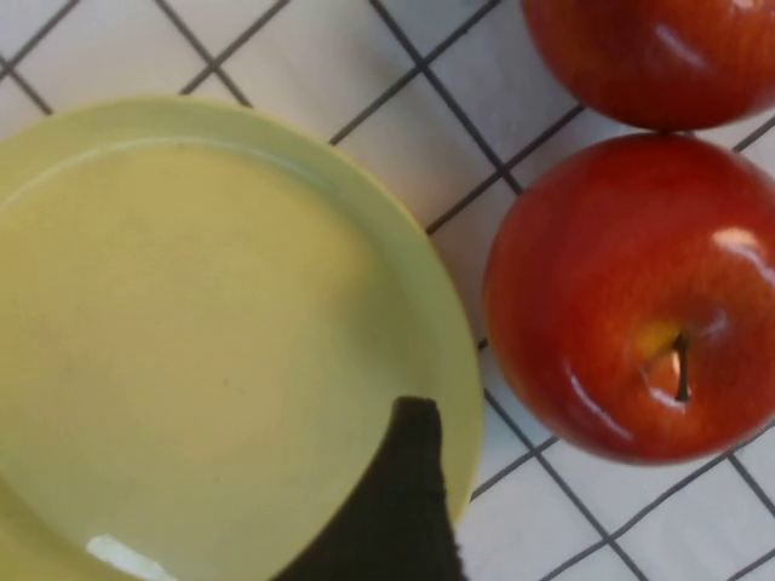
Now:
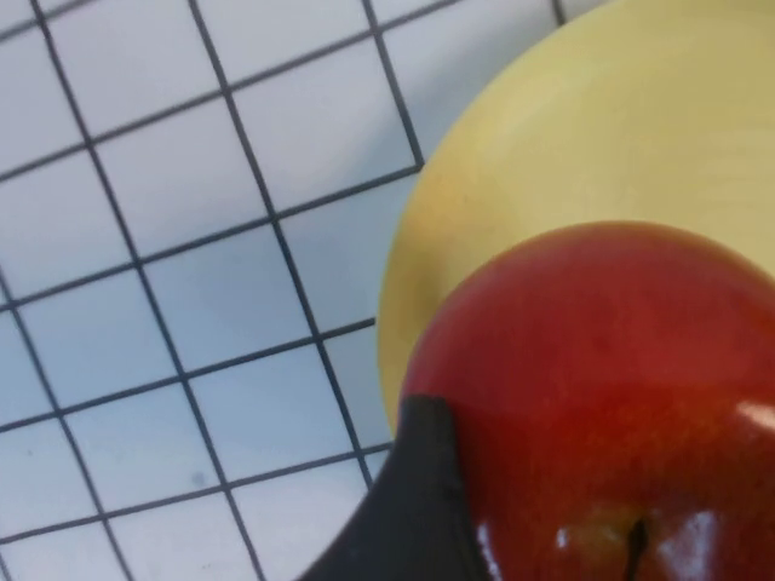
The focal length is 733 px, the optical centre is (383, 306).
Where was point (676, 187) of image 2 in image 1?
[73, 306]
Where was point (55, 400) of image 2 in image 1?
out of view
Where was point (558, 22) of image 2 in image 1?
out of view
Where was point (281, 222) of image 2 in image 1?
out of view
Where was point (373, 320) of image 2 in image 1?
out of view
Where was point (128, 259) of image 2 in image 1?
out of view
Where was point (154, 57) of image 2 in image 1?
out of view
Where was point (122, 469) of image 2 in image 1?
out of view
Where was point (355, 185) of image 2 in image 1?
out of view
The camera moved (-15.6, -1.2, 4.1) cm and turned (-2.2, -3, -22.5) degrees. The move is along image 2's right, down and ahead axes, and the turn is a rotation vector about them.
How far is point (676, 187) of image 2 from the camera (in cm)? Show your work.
In image 1: (73, 306)
Lens distortion: small
Without the rotation = (73, 306) rotated by (2.2, 3, 22.5) degrees = (144, 169)
Shift in x = 144 - 676 = -532 px
Pixels from centre = 144 - 383 = -239 px
Depth = (focal length * move right - pixels from centre * move ahead) / shift = (733 * (-15.6) - (-239) * 4.1) / (-532) = (-11434.8 - (-979.9)) / (-532) = -10454.9 / (-532) = 19.7 cm
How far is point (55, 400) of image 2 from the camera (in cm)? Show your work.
In image 1: out of view, so can't triangulate
Depth by eye ≈ 25.4 cm
